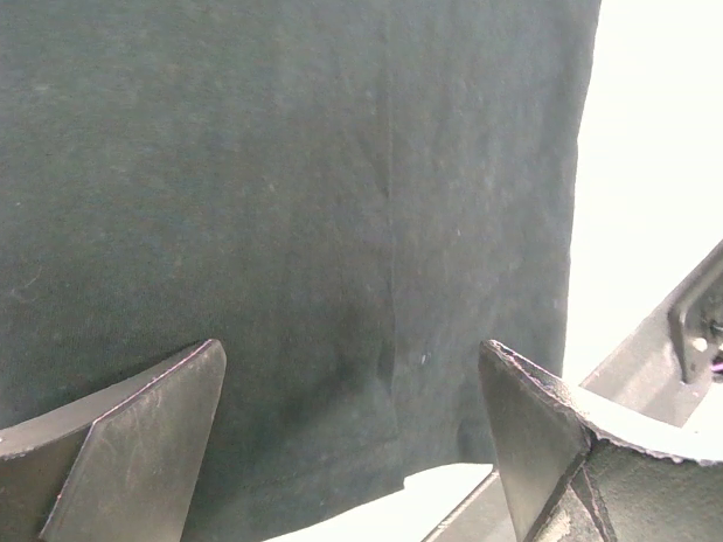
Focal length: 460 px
The point at <611, 377> has a depth from the camera of 289 mm.
The estimated depth of the point at <240, 313> from the camera is 147 mm.
Relative to the camera, the point at <721, 220> sits at a depth of 349 mm.
The camera sees the point at <165, 464> at a depth of 107 mm.
